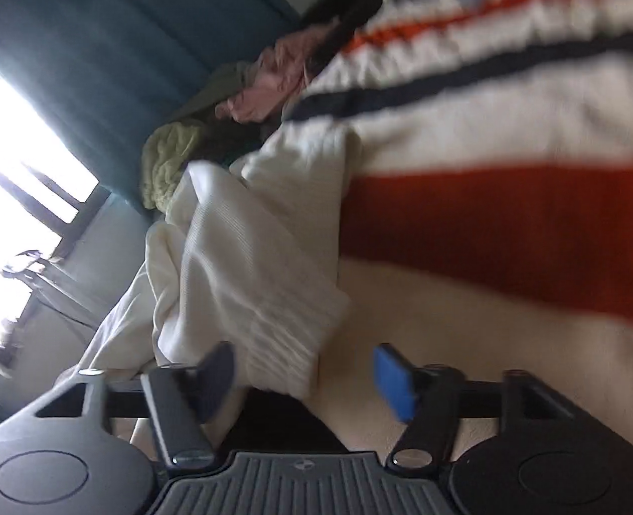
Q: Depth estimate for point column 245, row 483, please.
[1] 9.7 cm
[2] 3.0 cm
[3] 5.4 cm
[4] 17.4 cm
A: [3]
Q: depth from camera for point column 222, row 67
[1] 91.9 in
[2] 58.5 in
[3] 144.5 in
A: [2]
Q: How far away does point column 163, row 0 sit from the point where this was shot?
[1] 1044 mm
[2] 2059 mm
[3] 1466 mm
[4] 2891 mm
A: [3]
